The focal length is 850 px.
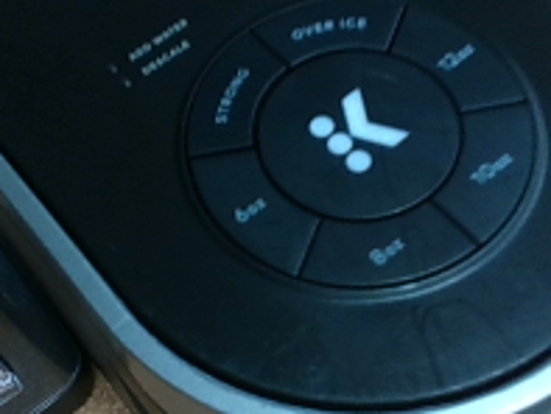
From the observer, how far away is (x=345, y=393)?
5.57 inches

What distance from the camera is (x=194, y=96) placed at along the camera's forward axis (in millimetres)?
171

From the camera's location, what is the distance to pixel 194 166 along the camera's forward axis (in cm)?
16.3

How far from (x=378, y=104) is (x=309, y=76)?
0.050 ft

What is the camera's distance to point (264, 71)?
173 millimetres

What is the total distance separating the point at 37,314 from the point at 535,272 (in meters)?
0.344

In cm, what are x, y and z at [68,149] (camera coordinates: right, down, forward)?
(-4.1, -1.1, 16.8)

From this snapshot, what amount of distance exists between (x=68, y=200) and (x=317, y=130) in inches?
1.94

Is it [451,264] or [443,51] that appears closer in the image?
[451,264]

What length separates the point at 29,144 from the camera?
0.169m

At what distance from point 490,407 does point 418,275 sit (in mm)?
25

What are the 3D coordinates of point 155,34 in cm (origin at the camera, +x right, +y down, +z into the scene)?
(-2.5, -3.6, 18.0)

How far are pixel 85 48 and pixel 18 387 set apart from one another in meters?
0.176

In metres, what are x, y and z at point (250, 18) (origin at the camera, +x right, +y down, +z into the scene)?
(-0.005, -0.039, 0.181)

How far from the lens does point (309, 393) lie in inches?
5.59

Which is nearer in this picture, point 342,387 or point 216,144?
point 342,387

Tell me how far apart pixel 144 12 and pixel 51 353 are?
292mm

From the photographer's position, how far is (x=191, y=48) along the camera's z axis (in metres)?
0.178

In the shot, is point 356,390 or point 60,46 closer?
point 356,390

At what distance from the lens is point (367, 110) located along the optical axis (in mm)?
167

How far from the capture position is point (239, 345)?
0.146m
